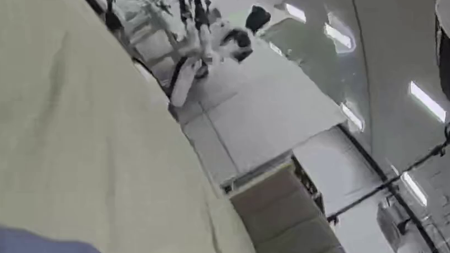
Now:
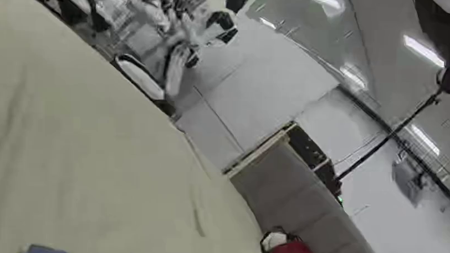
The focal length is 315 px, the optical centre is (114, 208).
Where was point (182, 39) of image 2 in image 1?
[196, 51]
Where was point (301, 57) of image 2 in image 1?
[309, 88]
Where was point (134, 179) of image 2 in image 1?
[167, 190]
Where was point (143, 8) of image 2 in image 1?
[159, 14]
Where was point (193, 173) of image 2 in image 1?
[205, 190]
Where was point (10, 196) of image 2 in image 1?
[60, 194]
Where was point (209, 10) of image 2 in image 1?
[228, 26]
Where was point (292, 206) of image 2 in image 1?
[291, 237]
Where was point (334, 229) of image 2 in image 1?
out of view
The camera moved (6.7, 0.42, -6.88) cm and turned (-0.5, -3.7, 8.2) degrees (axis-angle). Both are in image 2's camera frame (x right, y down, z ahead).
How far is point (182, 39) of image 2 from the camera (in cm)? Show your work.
Match in image 1: (196, 51)
Lens distortion: too large to triangulate
Estimated depth ≈ 238.9 cm
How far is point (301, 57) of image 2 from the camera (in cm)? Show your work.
Match in image 1: (309, 88)
Lens distortion: too large to triangulate
Estimated depth ≈ 265.8 cm
